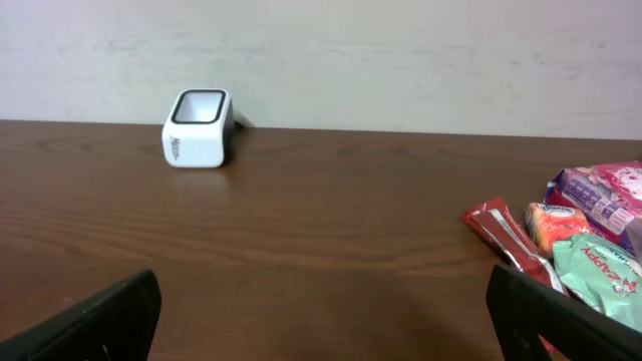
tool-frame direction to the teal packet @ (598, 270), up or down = down
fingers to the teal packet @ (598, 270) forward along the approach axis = 14 centimeters
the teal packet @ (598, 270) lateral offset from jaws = right 23 centimeters
